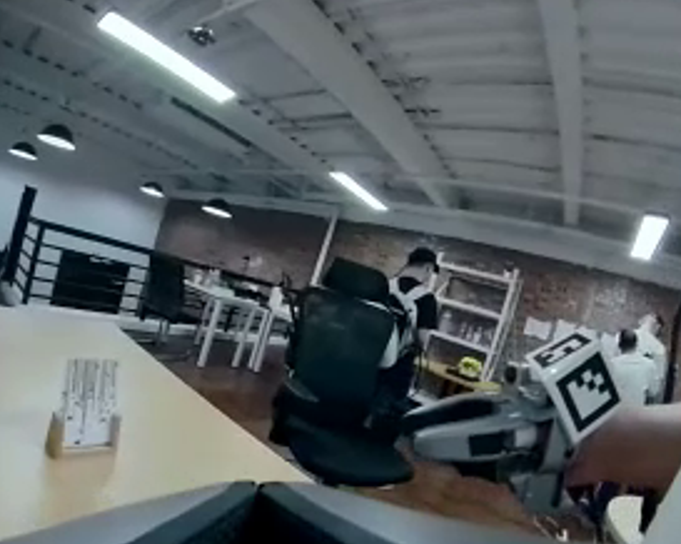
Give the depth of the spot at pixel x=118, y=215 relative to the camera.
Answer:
The spot at pixel x=118, y=215 sits about 399 cm away.
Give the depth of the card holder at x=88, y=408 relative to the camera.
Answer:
The card holder at x=88, y=408 sits about 43 cm away.
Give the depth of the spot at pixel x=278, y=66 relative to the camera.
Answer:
The spot at pixel x=278, y=66 sits about 304 cm away.
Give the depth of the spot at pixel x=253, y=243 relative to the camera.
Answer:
The spot at pixel x=253, y=243 sits about 459 cm away.
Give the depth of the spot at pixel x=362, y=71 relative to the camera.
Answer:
The spot at pixel x=362, y=71 sits about 300 cm away.
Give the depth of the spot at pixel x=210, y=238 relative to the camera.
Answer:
The spot at pixel x=210, y=238 sits about 443 cm away.
